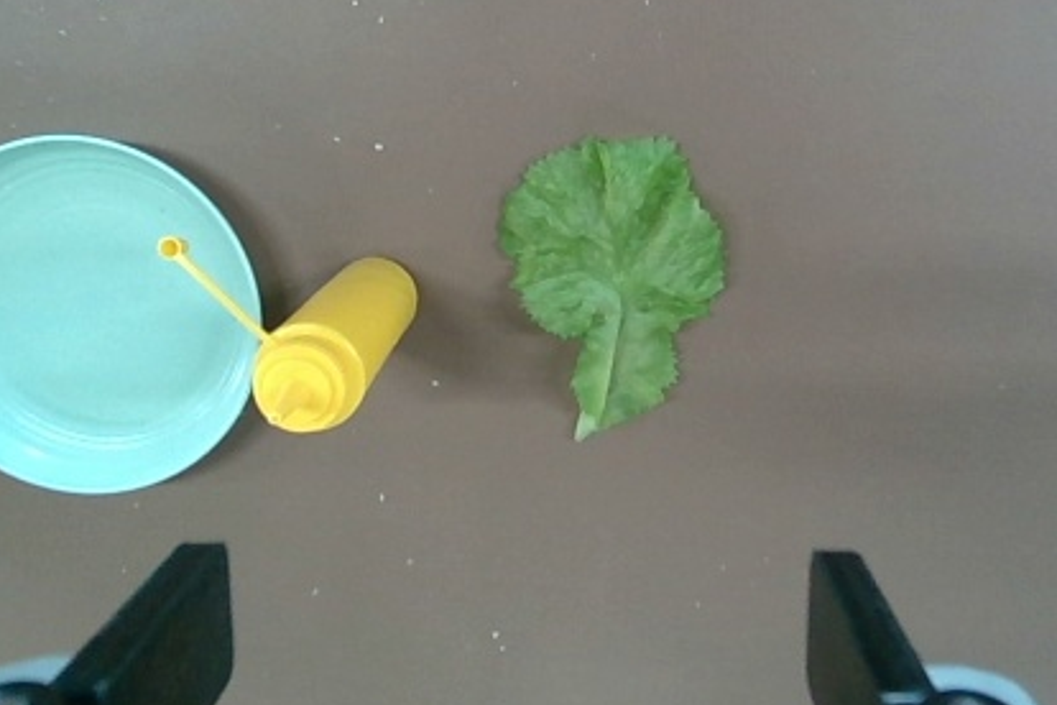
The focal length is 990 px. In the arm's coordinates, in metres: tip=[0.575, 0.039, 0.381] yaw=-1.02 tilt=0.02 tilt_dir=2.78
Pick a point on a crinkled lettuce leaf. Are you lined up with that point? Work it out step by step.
Crinkled lettuce leaf: at (611, 259)
Where the gripper would land: (575, 237)
Offset right in the image ≈ 0.020 m
Offset up in the image ≈ -0.012 m
Image right, in the arm's axes = (cos(yaw), sin(yaw)) = (cos(-1.02), sin(-1.02)) = (0.523, -0.852)
Image up, in the arm's axes = (-sin(yaw), cos(yaw)) = (0.852, 0.523)
Move = offset right × image right + offset up × image up = 0.020 × (0.523, -0.852) + (-0.012) × (0.852, 0.523) = (0.000, -0.023) m
New position = tip + move = (0.575, 0.039) + (0.000, -0.023) = (0.575, 0.016) m
Length of the move = √(0.000² + (-0.023)²) = 0.023 m
Lined up (within 0.02 m)? 0.023 ≥ 0.02, so no
